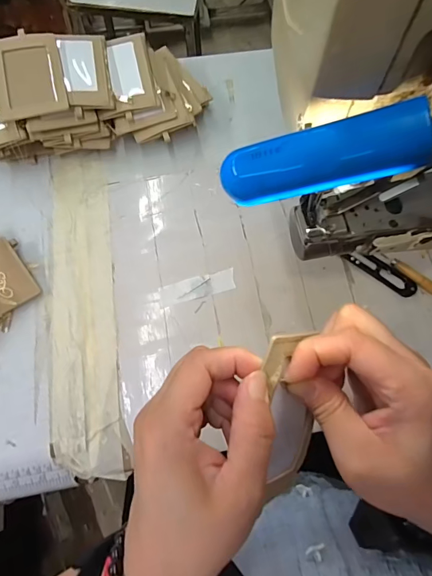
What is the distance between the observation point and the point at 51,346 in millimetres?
411

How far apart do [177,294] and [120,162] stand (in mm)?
192

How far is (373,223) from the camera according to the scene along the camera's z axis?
0.985 feet

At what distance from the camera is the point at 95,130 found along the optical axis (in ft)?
1.464

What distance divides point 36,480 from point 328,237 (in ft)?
1.149

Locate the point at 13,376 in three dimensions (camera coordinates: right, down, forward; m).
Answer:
(-0.204, 0.089, 0.398)

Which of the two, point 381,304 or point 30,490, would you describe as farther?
point 381,304

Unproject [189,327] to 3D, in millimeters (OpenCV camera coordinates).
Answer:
(-28, 42, 420)

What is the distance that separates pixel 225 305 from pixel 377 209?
7.50 inches

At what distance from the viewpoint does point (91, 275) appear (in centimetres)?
43.9

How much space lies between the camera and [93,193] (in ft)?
1.552

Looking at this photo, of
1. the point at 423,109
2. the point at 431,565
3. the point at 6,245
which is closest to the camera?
the point at 423,109

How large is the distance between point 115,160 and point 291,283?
10.56 inches

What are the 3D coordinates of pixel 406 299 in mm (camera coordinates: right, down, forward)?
(212, 13, 434)

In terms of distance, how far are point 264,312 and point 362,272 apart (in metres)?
0.122

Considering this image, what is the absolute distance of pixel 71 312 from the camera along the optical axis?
42.5 cm

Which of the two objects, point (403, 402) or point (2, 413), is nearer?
point (403, 402)

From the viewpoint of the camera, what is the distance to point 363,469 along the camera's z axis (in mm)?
202

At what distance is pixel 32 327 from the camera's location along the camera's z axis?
416 mm

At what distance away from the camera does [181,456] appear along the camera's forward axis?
0.183 meters

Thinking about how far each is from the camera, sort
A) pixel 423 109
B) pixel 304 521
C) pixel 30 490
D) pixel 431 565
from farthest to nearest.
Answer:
pixel 30 490
pixel 304 521
pixel 431 565
pixel 423 109

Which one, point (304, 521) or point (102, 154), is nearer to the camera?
point (304, 521)

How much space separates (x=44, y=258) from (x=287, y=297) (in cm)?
27.7
